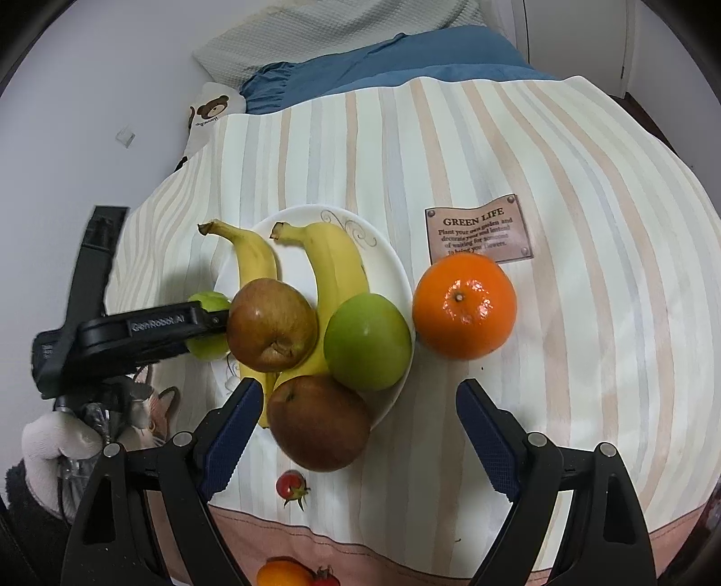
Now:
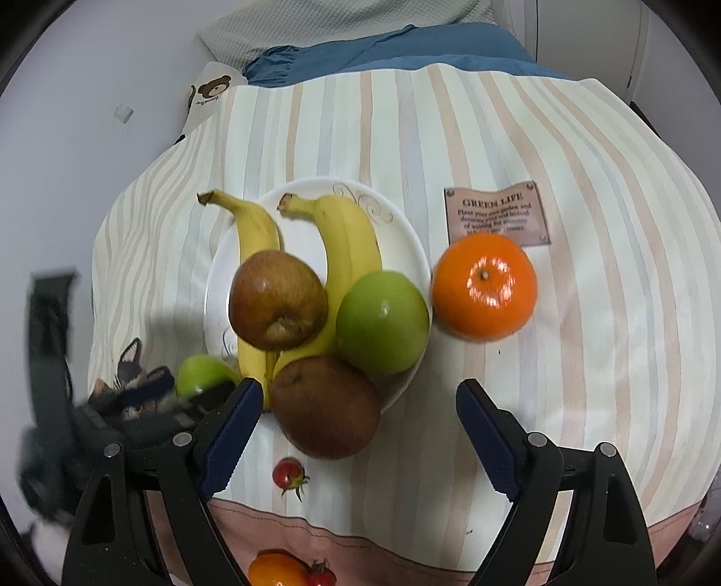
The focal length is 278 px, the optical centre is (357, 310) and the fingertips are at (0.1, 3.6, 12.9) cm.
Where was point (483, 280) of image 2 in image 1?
[458, 302]
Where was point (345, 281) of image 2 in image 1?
[333, 304]
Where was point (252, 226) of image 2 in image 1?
[250, 253]
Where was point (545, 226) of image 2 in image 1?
[527, 239]
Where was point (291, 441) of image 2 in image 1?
[287, 453]
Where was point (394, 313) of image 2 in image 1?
[376, 334]
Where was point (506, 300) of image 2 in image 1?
[481, 320]
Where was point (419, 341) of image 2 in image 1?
[402, 359]
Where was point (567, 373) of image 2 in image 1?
[550, 385]
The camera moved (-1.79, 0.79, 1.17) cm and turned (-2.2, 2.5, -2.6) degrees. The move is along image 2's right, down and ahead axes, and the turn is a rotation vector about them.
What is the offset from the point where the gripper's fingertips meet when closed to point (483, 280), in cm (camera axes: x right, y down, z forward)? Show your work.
In image 1: (458, 302)
Lens distortion: too large to triangulate
Estimated depth ≈ 13.8 cm
Right of the camera ≈ 6.8 cm
Down from the camera ≈ -1.6 cm
Offset = (right, down, depth) - fingertips = (6.8, -1.6, 13.8) - (0.1, 3.6, 12.9) = (6.7, -5.2, 0.9) cm
Between the fingers? no
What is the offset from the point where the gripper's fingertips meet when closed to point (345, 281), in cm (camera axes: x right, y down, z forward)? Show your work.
In image 1: (333, 304)
Lens distortion: small
Without the rotation = (333, 304) rotated by (2.2, -2.5, 2.6) degrees = (321, 292)
Shift in x = 321 - 345 = -24 px
Pixels from centre = 321 - 357 = -36 px
Depth = (focal length · move right - pixels from centre · move ahead) / shift = (278 · (-1.79) - (-36) · 1.17) / (-24) = (-497.62 - (-42.12)) / (-24) = -455.5 / (-24) = 19.0 cm
Right of the camera = (x - centre x) · depth / focal length = (345 - 357) · 19.0 / 278 = -0.8 cm
Down from the camera = (y - centre y) · depth / focal length = (281 - 310) · 19.0 / 278 = -2.0 cm
Offset = (right, down, depth) - fingertips = (-0.8, -2.0, 19.0) - (0.1, 3.6, 12.9) = (-0.9, -5.6, 6.1) cm
Between the fingers? no
